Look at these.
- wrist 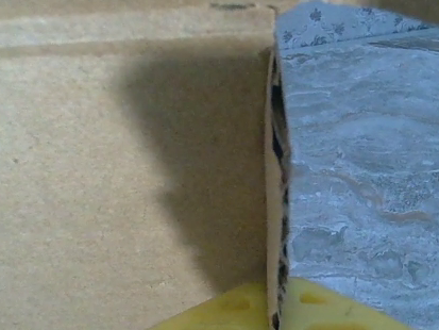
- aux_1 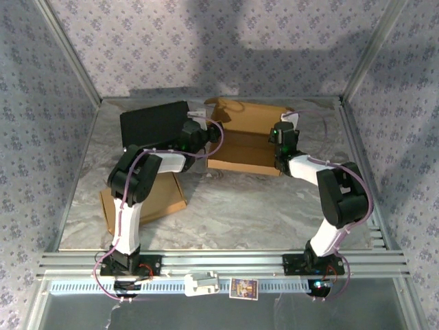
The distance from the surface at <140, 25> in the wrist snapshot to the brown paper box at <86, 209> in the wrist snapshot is 4 cm.
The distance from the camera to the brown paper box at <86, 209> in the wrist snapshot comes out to 8 cm.
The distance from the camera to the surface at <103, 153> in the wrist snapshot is 7 cm.
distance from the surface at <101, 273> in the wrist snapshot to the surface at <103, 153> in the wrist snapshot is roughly 3 cm
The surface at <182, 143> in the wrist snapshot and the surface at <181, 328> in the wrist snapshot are 3 cm apart.
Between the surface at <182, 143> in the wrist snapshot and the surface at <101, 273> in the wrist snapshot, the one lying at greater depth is the surface at <101, 273> in the wrist snapshot.
